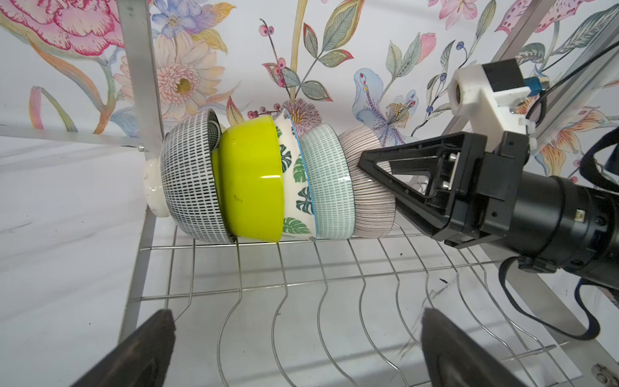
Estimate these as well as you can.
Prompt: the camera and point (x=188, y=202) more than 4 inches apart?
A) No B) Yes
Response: B

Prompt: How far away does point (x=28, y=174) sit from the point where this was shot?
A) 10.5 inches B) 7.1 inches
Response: A

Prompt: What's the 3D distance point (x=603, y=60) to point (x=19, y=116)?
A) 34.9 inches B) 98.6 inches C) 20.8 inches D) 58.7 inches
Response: A

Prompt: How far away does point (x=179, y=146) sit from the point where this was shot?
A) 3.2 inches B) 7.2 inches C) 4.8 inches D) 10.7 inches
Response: B

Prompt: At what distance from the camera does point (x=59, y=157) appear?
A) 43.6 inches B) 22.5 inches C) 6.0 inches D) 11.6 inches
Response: D

